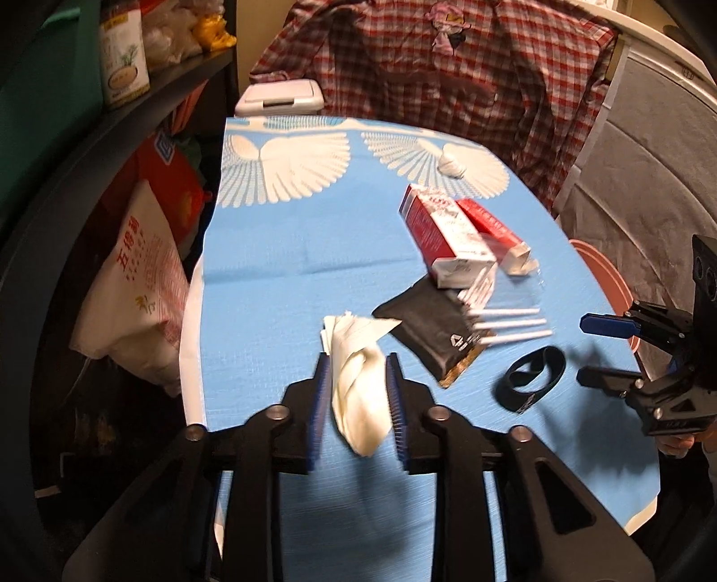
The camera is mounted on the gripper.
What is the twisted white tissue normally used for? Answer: Wiping or cleaning up.
Which one is more in the foreground, point (343, 261) or the white lidded bin seen at (280, 96)? Answer: Point (343, 261)
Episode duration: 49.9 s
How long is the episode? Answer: The episode lasts 49.9 s.
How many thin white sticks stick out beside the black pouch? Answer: Three.
The black pouch seen at (430, 331) — depth, in m? Answer: Approximately 0.214 metres
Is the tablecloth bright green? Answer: No, it's blue and white.
